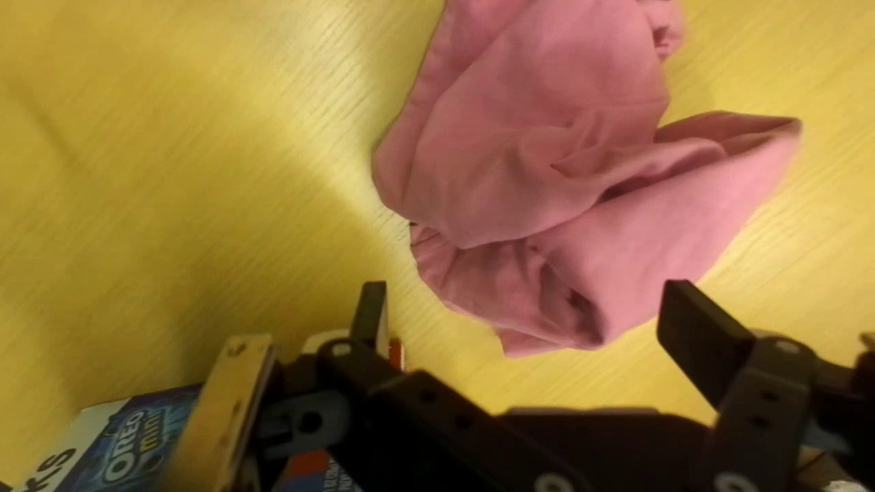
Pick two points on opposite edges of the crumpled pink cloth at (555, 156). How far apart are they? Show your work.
Actual size ≈ 21.1 cm
Opposite edges: (429, 287), (682, 27)
Apparent size = √((682 - 429)² + (287 - 27)²) = 363 px
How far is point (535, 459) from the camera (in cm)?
7.3
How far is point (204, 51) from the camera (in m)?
0.282
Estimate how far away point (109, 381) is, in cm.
35.3
